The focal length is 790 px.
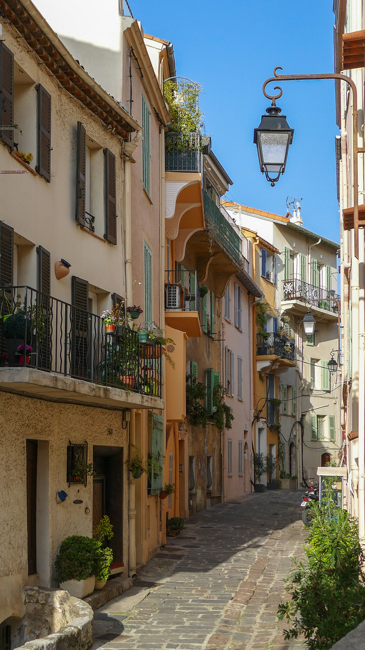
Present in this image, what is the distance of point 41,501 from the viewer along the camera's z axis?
11117 millimetres

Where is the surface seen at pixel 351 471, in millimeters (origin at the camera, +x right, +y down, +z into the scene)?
(2974, 2577, 13859)

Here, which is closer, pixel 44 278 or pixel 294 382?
pixel 44 278

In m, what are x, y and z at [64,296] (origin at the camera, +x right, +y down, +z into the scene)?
(-1.81, -0.44, 12.00)

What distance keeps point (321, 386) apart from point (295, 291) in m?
5.84

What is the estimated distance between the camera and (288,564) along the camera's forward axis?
15.5m

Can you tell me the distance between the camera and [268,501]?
28844mm

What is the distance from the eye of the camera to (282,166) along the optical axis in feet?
25.4

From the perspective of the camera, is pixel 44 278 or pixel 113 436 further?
pixel 113 436

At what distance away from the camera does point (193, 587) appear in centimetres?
1347

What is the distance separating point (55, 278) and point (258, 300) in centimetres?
2602

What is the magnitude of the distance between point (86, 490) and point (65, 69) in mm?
6611

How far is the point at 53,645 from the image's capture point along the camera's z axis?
25.3ft

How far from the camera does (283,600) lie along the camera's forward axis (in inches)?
474

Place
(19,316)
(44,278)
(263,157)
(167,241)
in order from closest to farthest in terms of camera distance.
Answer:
1. (263,157)
2. (19,316)
3. (44,278)
4. (167,241)

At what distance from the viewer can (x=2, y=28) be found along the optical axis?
9977 mm

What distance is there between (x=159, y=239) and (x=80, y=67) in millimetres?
6574

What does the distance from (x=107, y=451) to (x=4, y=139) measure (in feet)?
20.2

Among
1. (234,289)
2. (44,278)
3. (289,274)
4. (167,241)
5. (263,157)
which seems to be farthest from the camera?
(289,274)

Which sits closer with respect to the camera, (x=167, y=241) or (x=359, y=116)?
(x=359, y=116)

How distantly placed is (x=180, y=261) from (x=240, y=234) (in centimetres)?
1039

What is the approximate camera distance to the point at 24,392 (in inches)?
398

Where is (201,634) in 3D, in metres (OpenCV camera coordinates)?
(0.25, 4.08, 10.38)
